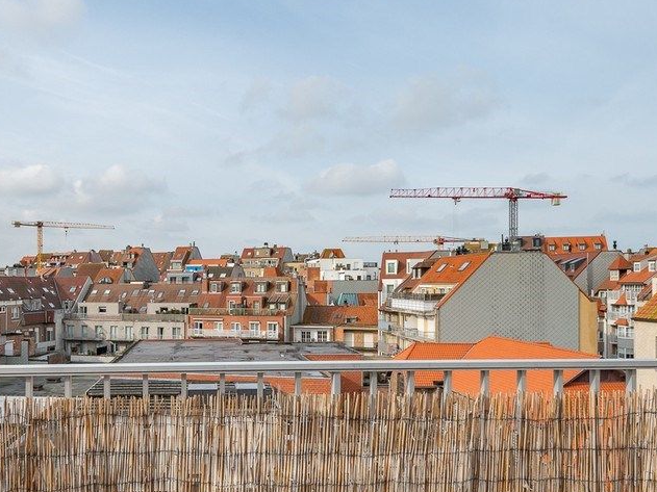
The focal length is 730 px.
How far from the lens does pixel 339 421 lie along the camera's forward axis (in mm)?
2283

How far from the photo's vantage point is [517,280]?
95.4ft

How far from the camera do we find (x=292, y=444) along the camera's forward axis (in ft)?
7.35

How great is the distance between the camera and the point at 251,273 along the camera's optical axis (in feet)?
184

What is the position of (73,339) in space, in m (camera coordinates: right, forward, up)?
(-18.62, 50.54, -6.84)

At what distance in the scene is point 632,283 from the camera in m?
42.7

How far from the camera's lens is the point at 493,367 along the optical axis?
7.83 feet

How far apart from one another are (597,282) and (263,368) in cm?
5188

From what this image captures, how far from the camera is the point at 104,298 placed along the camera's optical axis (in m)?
52.8

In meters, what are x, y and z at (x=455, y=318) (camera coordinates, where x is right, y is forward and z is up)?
(4.72, 28.81, -2.89)

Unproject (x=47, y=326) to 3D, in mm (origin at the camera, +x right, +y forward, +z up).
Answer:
(-20894, 51277, -5949)

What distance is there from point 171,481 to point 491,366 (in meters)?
1.07

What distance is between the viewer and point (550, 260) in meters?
29.6

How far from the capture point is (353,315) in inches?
1848
